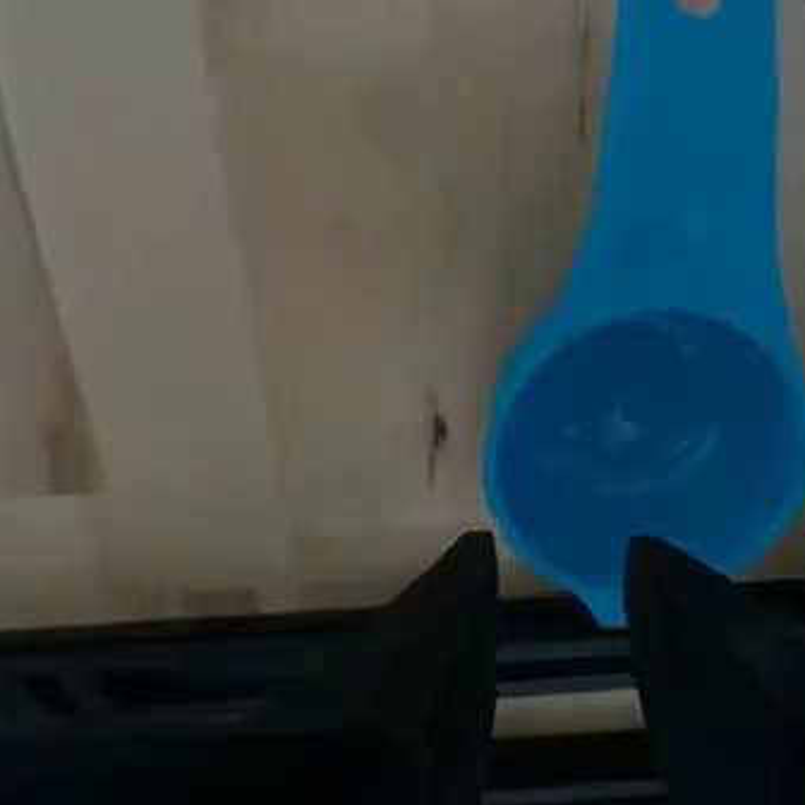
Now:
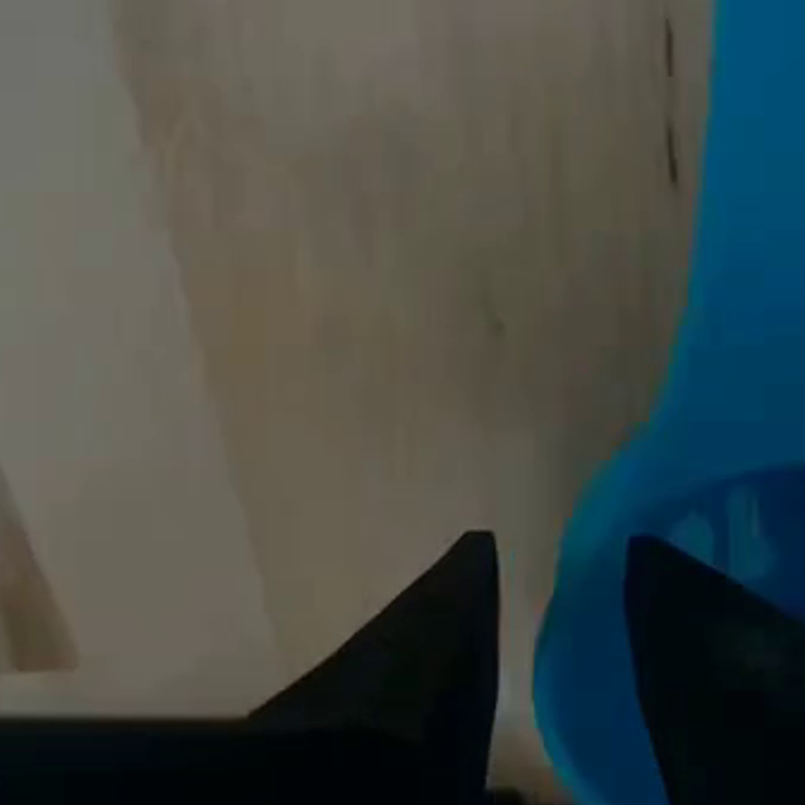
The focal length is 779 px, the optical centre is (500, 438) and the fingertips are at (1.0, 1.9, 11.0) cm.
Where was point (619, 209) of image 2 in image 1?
[544, 151]
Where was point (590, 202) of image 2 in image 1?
[525, 144]
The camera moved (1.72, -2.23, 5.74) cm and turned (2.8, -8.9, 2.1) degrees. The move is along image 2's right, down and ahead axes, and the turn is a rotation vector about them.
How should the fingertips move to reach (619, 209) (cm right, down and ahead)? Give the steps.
Match in image 1: (544, 151)
Lens distortion: small
With the camera's turn undone = (544, 151) rotated by (-2.8, 8.9, -2.1) degrees = (656, 185)
Parallax in x = 656 - 619 = 37 px
Pixels from centre = 656 - 500 = 156 px
Depth = (focal length * move right - pixels from centre * move ahead) / parallax = (779 * 1.72 - 156 * 5.74) / 37 = (1339.88 - 895.44) / 37 = 444.44 / 37 = 12.0 cm
Right of the camera = (x - centre x) * depth / focal length = (619 - 500) * 12.0 / 779 = 1.8 cm
Down from the camera = (y - centre y) * depth / focal length = (209 - 438) * 12.0 / 779 = -3.5 cm
Offset = (right, down, depth) - fingertips = (1.8, -3.5, 12.0) - (1.0, 1.9, 11.0) = (0.8, -5.4, 1.0) cm
Between the fingers? no
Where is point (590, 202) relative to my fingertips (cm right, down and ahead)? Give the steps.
Match in image 1: (525, 144)
Lens distortion: small
With the camera's turn undone = (525, 144) rotated by (-2.8, 8.9, -2.1) degrees = (636, 180)
Parallax in x = 636 - 590 = 46 px
Pixels from centre = 636 - 500 = 136 px
Depth = (focal length * move right - pixels from centre * move ahead) / parallax = (779 * 1.72 - 136 * 5.74) / 46 = (1339.88 - 780.64) / 46 = 559.24 / 46 = 12.2 cm
Right of the camera = (x - centre x) * depth / focal length = (590 - 500) * 12.2 / 779 = 1.4 cm
Down from the camera = (y - centre y) * depth / focal length = (202 - 438) * 12.2 / 779 = -3.7 cm
Offset = (right, down, depth) - fingertips = (1.4, -3.7, 12.2) - (1.0, 1.9, 11.0) = (0.4, -5.6, 1.2) cm
Between the fingers? no
